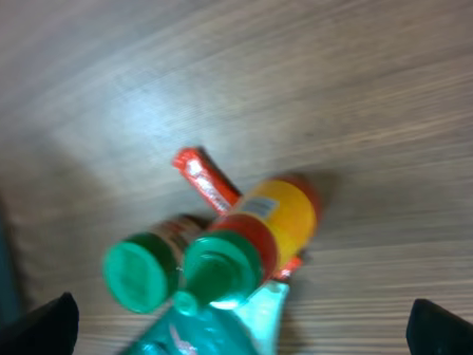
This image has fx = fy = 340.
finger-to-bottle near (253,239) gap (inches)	3.4
